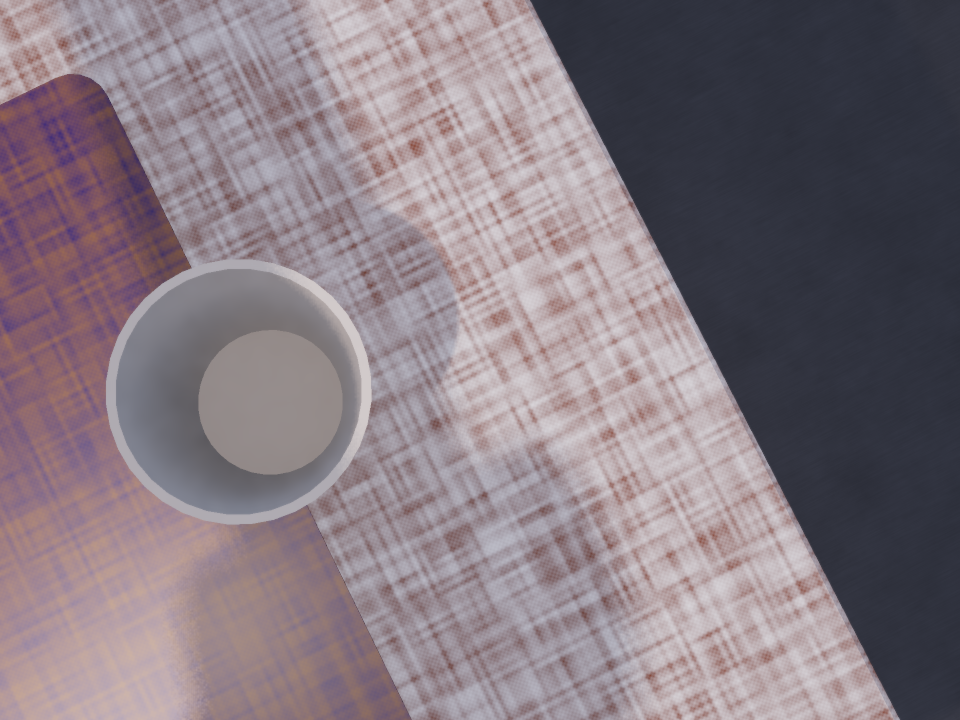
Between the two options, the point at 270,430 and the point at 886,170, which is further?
the point at 886,170

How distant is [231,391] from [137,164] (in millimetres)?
89

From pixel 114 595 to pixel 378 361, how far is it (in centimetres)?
12.5

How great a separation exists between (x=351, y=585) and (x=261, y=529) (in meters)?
0.04

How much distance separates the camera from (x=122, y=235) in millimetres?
643

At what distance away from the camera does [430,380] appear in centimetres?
64.2

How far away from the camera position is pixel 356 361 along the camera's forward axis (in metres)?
0.56

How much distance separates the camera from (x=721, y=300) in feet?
5.08

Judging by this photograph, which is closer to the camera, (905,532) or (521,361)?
(521,361)

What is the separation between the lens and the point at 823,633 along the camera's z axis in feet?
2.09

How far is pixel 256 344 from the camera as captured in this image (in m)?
0.64

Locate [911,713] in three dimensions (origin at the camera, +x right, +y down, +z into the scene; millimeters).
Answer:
(368, 301, 1525)

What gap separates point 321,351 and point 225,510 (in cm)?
9.8

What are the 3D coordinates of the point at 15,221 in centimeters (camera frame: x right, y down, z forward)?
(-16.7, -5.0, 64.4)

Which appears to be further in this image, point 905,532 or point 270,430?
point 905,532

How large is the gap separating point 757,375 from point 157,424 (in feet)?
3.34

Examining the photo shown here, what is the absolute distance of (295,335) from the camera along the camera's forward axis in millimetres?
637

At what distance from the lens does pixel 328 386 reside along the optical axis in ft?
2.09

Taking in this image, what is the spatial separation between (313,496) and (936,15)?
116.1 cm

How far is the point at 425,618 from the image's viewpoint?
637 millimetres

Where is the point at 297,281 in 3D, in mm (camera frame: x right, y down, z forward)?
(-56, -24, 554)
